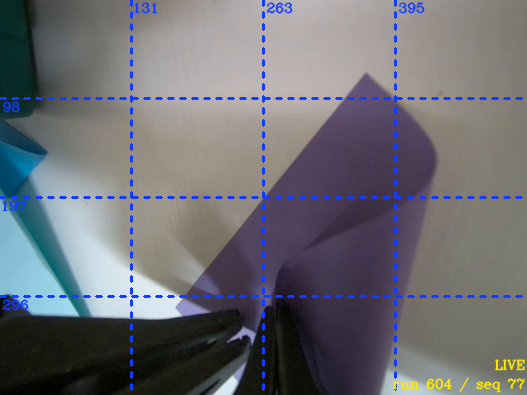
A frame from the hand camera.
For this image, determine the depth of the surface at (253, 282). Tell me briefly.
That's 9.4 centimeters.
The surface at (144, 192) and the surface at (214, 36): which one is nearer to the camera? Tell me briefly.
The surface at (214, 36) sits closer.
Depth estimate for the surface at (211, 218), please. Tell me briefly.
About 9.6 centimeters.
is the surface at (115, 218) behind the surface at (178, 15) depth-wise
Yes.
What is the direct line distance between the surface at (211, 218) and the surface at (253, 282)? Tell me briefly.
Estimated: 3.1 centimeters.
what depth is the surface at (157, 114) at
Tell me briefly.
9.2 centimeters, roughly.
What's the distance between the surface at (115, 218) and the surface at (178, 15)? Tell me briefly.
About 10.1 centimeters, straight-line.
